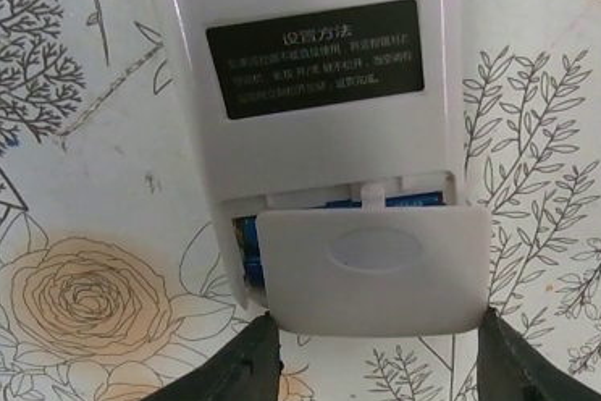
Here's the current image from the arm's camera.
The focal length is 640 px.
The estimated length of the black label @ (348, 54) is 3.6 centimetres.
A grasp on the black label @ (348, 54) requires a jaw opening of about 1.6 centimetres.
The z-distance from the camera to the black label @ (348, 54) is 11.3 centimetres.
